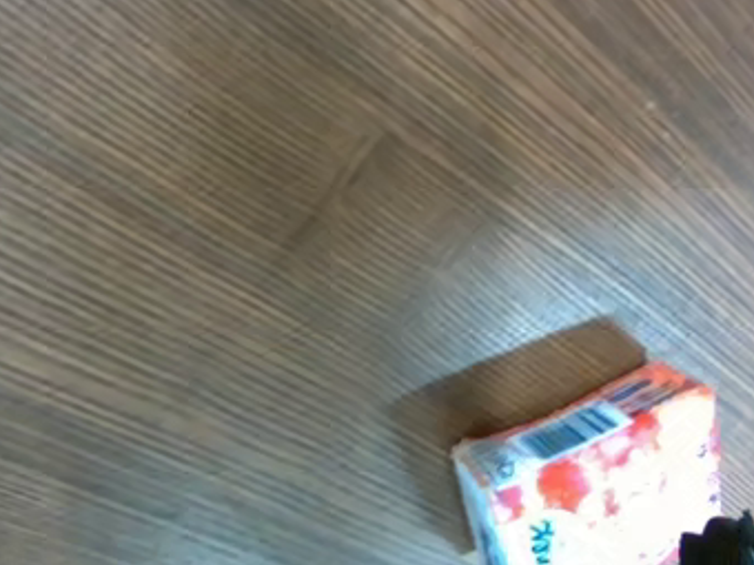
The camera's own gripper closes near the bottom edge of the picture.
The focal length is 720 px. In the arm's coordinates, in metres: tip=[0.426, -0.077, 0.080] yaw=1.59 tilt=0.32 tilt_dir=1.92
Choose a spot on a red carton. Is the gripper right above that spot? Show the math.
Red carton: pixel (588, 484)
Where the gripper would land: (217, 316)
Error right in the picture ≈ 0.093 m
Error up in the picture ≈ -0.047 m
Picture right, in the arm's axes = (cos(yaw), sin(yaw)) = (cos(1.59), sin(1.59)) = (-0.019, 1.000)
Picture up, in the arm's axes = (-sin(yaw), cos(yaw)) = (-1.000, -0.019)
Move = error right × picture right + error up × picture up = 0.093 × (-0.019, 1.000) + (-0.047) × (-1.000, -0.019) = (0.045, 0.094) m
Target = tip + move = (0.426, -0.077) + (0.045, 0.094) = (0.471, 0.017) m
Length of the move = √(0.045² + 0.094²) = 0.104 m
Lined up (within 0.02 m)? 0.104 ≥ 0.02, so no
